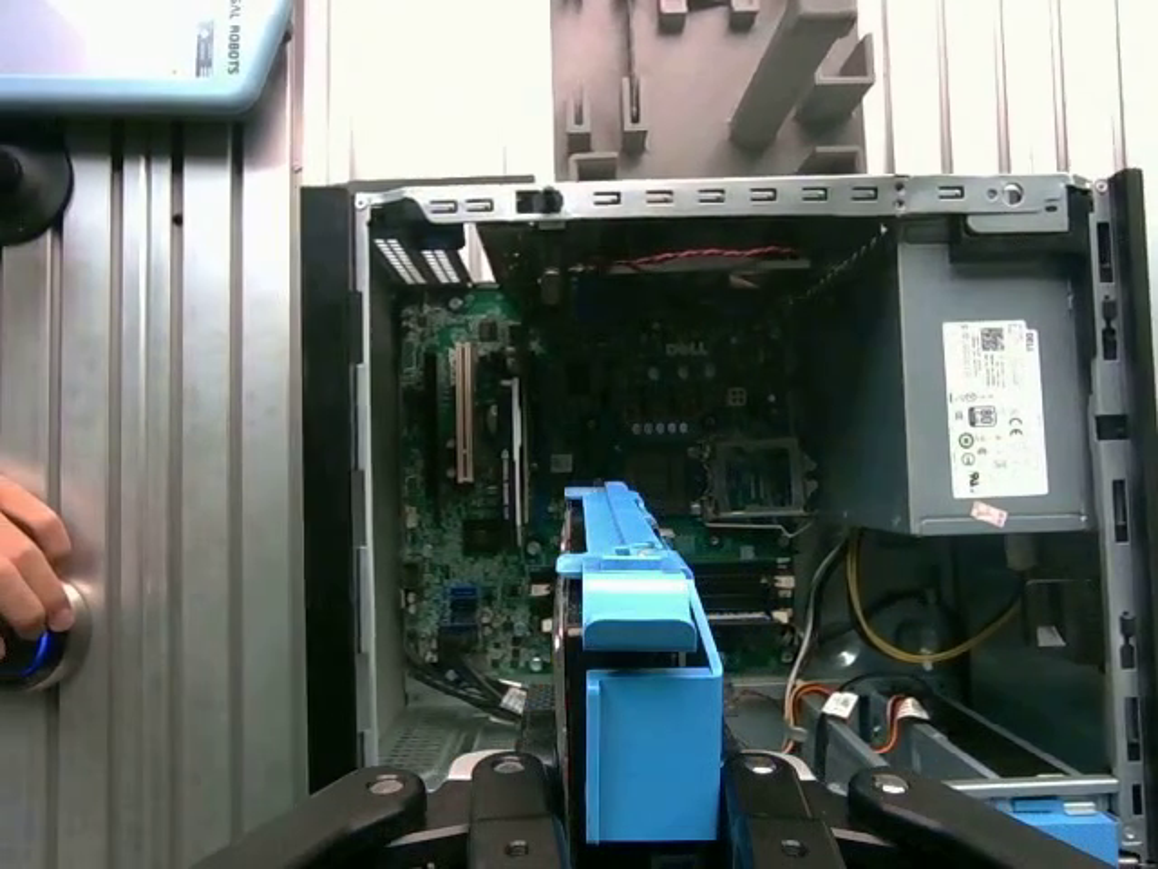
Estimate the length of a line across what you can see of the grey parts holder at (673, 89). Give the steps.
True size ≈ 19.8 cm
Edges: (554, 90), (865, 90)
Apparent size = 865 − 554 = 311 px
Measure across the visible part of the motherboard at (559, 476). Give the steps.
True size ≈ 24.6 cm
Edges: (401, 480), (805, 470)
Apparent size = √((805 − 401)² + (480 − 470)²) = 404 px
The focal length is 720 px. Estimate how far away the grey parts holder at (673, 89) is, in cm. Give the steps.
Distance from the camera = focal length × true size / apparent size = 720 × 19.8 / 311 = 45.8 cm
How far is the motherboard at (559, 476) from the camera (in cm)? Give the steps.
Distance from the camera = focal length × true size / apparent size = 720 × 24.6 / 404 = 43.8 cm
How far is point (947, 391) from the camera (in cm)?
31.4
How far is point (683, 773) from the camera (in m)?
0.110
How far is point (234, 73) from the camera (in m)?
0.441
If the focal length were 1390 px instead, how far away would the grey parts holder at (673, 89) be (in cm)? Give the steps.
Distance from the camera = focal length × true size / apparent size = 1390 × 19.8 / 311 = 88.5 cm
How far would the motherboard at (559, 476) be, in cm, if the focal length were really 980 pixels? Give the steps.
Distance from the camera = focal length × true size / apparent size = 980 × 24.6 / 404 = 59.7 cm
